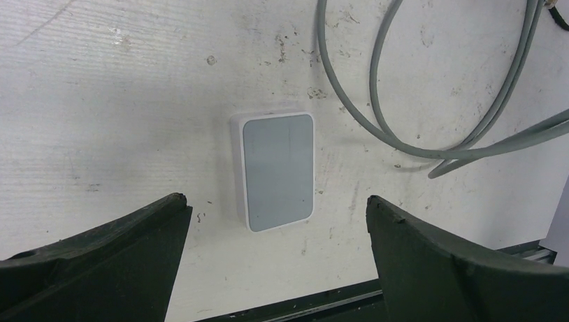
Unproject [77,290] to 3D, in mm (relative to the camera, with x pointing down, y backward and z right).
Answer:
(31, -71, -49)

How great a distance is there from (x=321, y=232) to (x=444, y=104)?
221mm

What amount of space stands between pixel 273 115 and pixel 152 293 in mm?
166

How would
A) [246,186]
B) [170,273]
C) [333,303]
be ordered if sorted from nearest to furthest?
1. [170,273]
2. [246,186]
3. [333,303]

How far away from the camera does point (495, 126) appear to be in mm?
438

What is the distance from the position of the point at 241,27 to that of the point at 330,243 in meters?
0.240

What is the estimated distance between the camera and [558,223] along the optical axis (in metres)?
0.652

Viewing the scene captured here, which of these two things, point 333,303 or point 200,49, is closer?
point 200,49

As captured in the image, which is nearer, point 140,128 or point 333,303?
point 140,128

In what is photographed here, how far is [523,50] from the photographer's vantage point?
419 mm

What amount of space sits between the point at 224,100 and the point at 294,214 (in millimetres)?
119

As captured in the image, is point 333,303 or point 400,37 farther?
point 333,303

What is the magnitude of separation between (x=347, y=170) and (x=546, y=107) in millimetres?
411

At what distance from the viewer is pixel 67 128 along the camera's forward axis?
202 mm

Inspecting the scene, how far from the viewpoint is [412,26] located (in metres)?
0.316

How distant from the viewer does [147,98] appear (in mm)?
219

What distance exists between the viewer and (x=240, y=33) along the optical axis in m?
0.238

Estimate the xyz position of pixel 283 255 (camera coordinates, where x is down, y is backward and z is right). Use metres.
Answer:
(0.100, -0.315, -0.001)

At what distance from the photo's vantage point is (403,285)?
9.9 centimetres

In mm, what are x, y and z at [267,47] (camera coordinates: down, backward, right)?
(-94, -251, -14)

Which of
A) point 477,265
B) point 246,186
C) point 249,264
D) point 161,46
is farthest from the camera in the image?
point 249,264

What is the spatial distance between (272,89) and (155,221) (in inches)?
6.98

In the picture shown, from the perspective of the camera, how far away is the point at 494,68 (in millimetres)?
400
